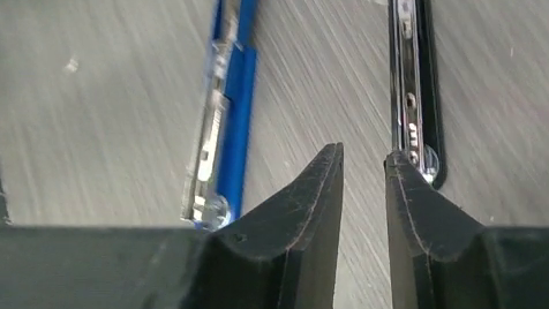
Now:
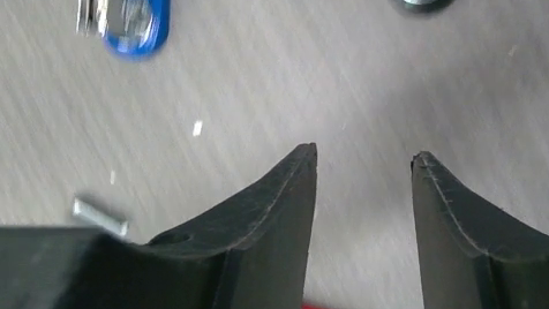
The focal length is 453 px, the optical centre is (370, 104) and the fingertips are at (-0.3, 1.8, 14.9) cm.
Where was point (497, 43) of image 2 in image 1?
[480, 211]
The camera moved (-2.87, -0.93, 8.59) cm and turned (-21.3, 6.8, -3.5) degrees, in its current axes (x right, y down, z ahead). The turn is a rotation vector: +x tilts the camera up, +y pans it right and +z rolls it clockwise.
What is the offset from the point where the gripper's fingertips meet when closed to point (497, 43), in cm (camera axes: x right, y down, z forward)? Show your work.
In image 1: (480, 211)
Lens distortion: small
Without the rotation = (480, 211) rotated by (21.3, -6.8, 3.5) degrees = (421, 44)
Shift in x = 421 - 497 = -76 px
Pixels from centre = 421 - 370 = 51 px
Depth = (focal length × move right - pixels from centre × move ahead) / shift = (453 × (-2.87) - 51 × 8.59) / (-76) = (-1300.11 - 438.09) / (-76) = -1738.2 / (-76) = 22.9 cm
Right of the camera = (x - centre x) × depth / focal length = (497 - 370) × 22.9 / 453 = 6.4 cm
Down from the camera = (y - centre y) × depth / focal length = (43 - 104) × 22.9 / 453 = -3.1 cm
Offset = (right, down, depth) - fingertips = (6.4, -3.1, 22.9) - (-0.3, 1.8, 14.9) = (6.7, -4.9, 8.0) cm
Would the fingertips close on that exact spot? no
